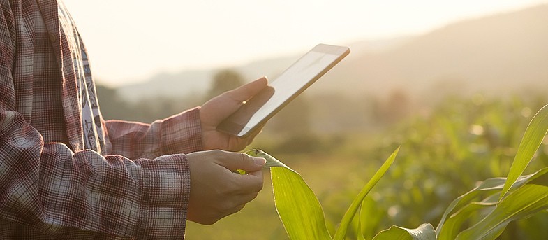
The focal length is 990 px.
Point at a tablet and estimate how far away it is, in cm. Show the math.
Position in the image: (283, 90)
Opposite edges: (225, 132), (347, 47)
Size in pixels = √((347 − 225)² + (132 − 47)²) = 149 px
True size ≈ 18.5 cm
Depth = focal length × true size ÷ size in pixels = 990 × 18.5 ÷ 149 = 122.9 cm
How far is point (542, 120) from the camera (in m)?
0.954
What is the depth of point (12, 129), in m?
0.976
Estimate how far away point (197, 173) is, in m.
1.010
